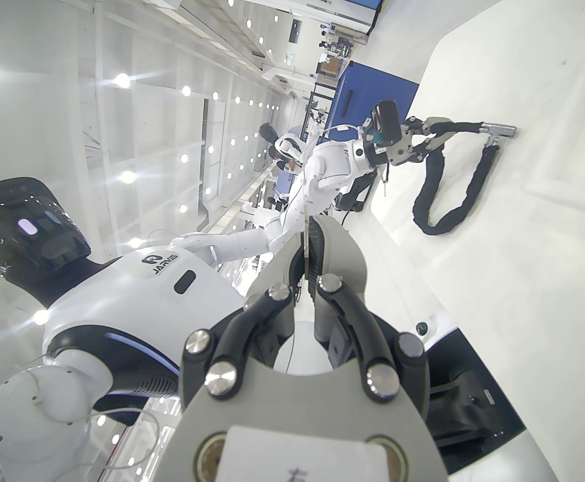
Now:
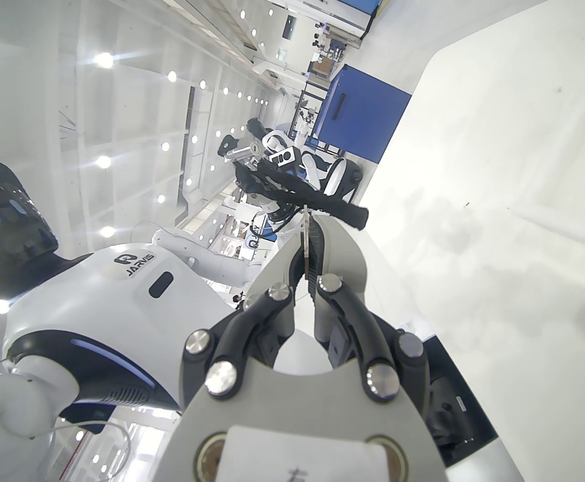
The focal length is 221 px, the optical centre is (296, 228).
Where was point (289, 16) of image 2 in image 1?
[294, 20]
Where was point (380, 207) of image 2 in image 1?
[397, 201]
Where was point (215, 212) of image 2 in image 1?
[234, 219]
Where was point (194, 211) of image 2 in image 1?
[214, 218]
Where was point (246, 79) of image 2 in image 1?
[256, 86]
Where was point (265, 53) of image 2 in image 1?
[273, 59]
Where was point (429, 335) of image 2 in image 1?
[451, 328]
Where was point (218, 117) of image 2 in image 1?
[232, 126]
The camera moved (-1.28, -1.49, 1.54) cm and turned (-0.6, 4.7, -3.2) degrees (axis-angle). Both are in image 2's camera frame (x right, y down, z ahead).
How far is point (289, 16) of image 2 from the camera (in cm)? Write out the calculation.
In image 1: (294, 20)
Lens distortion: too large to triangulate
Depth: about 560.2 cm
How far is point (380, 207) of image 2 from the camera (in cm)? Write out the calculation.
In image 1: (397, 201)
Lens distortion: small
Without the rotation = (397, 201) rotated by (0.6, -4.7, 3.2) degrees = (377, 205)
Parallax in x = 377 - 380 = -3 px, too small to triangulate
Depth: about 68.0 cm
